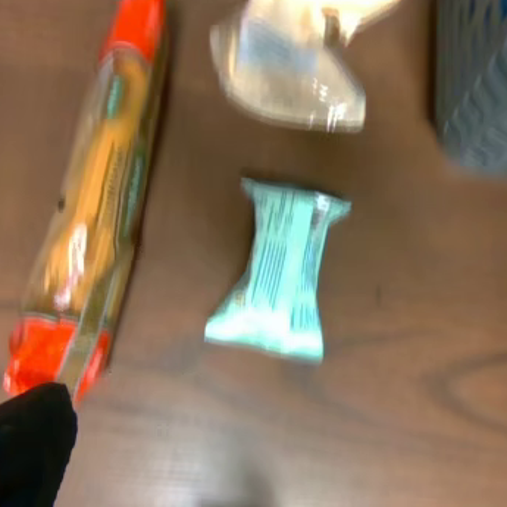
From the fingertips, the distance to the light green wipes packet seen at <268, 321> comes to 25 centimeters.
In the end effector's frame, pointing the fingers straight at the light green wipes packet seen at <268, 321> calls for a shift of 2 centimeters to the left and 13 centimeters down.
